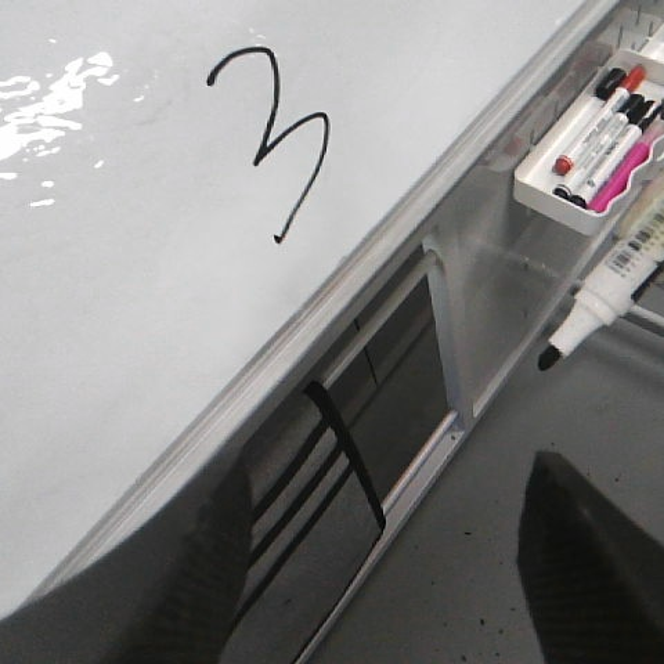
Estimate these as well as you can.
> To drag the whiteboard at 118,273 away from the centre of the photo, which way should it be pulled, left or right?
Left
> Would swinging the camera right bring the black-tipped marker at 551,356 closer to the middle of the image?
Yes
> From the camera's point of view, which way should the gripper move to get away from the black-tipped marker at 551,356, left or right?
Left
